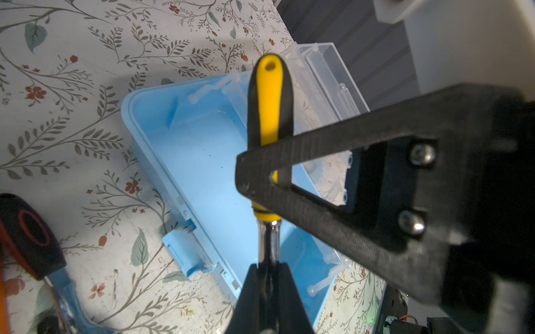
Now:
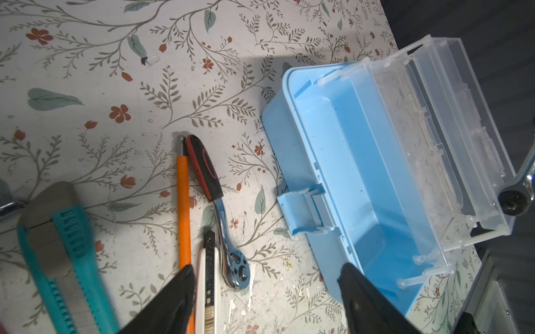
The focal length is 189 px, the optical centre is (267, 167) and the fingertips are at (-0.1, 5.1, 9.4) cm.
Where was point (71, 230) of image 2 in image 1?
out of view
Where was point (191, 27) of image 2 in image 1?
[1, 48]
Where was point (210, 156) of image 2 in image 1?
[43, 214]
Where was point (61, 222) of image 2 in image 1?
out of view
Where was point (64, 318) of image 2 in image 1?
out of view
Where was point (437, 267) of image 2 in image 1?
[337, 265]
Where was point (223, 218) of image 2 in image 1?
[71, 293]
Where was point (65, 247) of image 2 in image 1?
out of view
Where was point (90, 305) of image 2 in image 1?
out of view
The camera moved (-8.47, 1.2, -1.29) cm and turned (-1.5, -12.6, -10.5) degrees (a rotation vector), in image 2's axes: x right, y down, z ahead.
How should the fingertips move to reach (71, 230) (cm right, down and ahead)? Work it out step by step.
In image 1: out of view, so can't triangulate
Depth by eye ≈ 13.6 cm
Right of the camera ≈ -14.3 cm
Down from the camera ≈ 4.3 cm
Offset = (right, down, depth) − fingertips = (-14.3, 4.3, 13.6) − (-0.1, 5.1, 9.4) = (-14.2, -0.8, 4.2) cm
Between the fingers? no
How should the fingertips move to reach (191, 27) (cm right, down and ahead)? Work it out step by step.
In image 1: (1, 48)
Lens distortion: small
With the camera's turn undone = (1, 48) rotated by (1.5, 12.6, 10.5) degrees = (113, 33)
Shift in x = 113 − 191 = -78 px
Pixels from centre = 113 − 267 = -154 px
Depth = (focal length × move right − pixels from centre × move ahead) ÷ shift = (189 × (-8.47) − (-154) × (-1.29)) ÷ (-78) = (-1600.83 − 198.66) ÷ (-78) = -1799.49 ÷ (-78) = 23.1 cm
Right of the camera ≈ -9.4 cm
Down from the camera ≈ -16.1 cm
Offset = (right, down, depth) − fingertips = (-9.4, -16.1, 23.1) − (-0.1, 5.1, 9.4) = (-9.3, -21.2, 13.7) cm
Between the fingers? no
